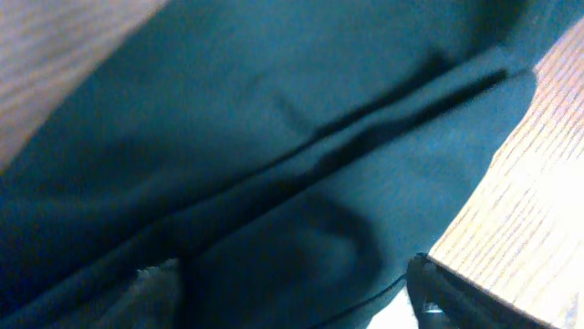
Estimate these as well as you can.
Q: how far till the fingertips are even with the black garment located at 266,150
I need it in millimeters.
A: The black garment located at 266,150 is 63mm ahead.
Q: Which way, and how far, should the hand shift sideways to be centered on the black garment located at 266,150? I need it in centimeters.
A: It comes to 1.3cm to the left.
